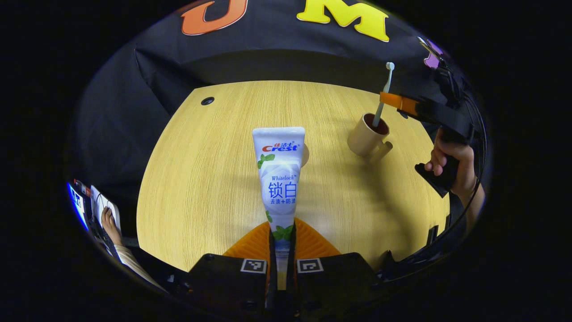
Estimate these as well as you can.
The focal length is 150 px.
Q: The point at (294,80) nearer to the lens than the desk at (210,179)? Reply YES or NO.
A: NO
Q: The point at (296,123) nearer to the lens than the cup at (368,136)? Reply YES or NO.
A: NO
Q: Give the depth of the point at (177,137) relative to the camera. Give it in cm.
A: It's about 35.3 centimetres away.
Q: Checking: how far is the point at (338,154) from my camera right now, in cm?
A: The depth is 34.4 centimetres.
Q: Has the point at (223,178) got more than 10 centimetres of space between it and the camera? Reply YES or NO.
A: YES
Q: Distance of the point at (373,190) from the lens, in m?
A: 0.298 metres, roughly.
